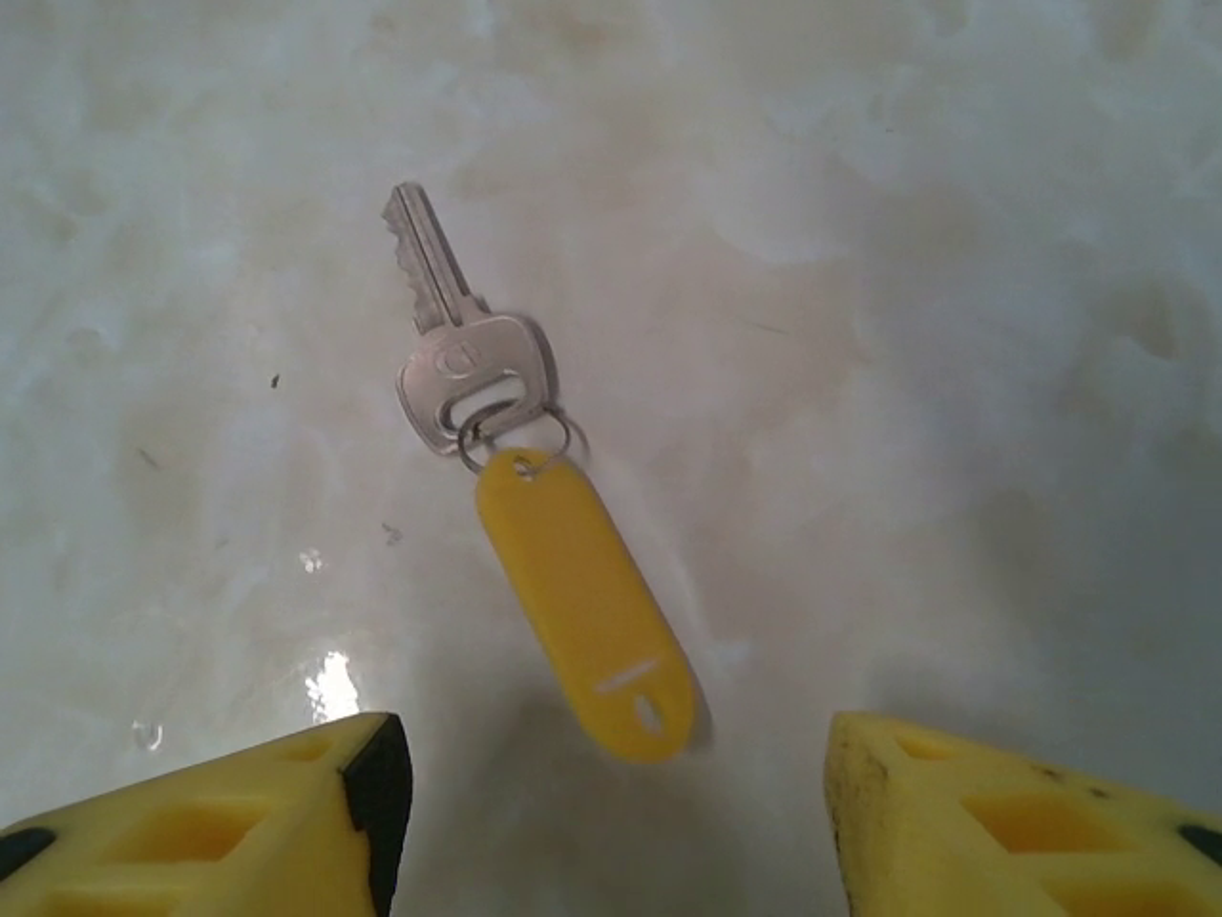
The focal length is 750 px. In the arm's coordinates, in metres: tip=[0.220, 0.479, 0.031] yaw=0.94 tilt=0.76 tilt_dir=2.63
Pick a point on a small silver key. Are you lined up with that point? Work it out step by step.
Small silver key: at (472, 348)
Where the gripper would land if lowered straight down: (623, 746)
Gap right in the image ~ -0.025 m
Gap up in the image ~ 0.063 m
Image right, in the arm's axes = (cos(yaw), sin(yaw)) = (cos(0.94), sin(0.94)) = (0.590, 0.808)
Image up, in the arm's axes = (-sin(yaw), cos(yaw)) = (-0.808, 0.590)
Move = gap right * image right + gap up * image up = -0.025 * (0.590, 0.808) + 0.063 * (-0.808, 0.590) = (-0.066, 0.017) m
Goal = tip + move = (0.220, 0.479) + (-0.066, 0.017) = (0.154, 0.496) m
Distance to move = sqrt((-0.066)**2 + 0.017**2) = 0.068 m
Lined up (within 0.02 m)? 0.068 >= 0.02, so no
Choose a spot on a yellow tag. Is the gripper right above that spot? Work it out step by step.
Yellow tag: at (604, 635)
Where the gripper would land if lowered straight down: (623, 746)
Gap right in the image ~ -0.002 m
Gap up in the image ~ 0.015 m
Image right, in the arm's axes = (cos(yaw), sin(yaw)) = (cos(0.94), sin(0.94)) = (0.590, 0.808)
Image up, in the arm's axes = (-sin(yaw), cos(yaw)) = (-0.808, 0.590)
Move = gap right * image right + gap up * image up = -0.002 * (0.590, 0.808) + 0.015 * (-0.808, 0.590) = (-0.013, 0.007) m
Goal = tip + move = (0.220, 0.479) + (-0.013, 0.007) = (0.207, 0.486) m
Distance to move = sqrt((-0.013)**2 + 0.007**2) = 0.015 m
Lined up (within 0.02 m)? 0.015 < 0.02, so yes
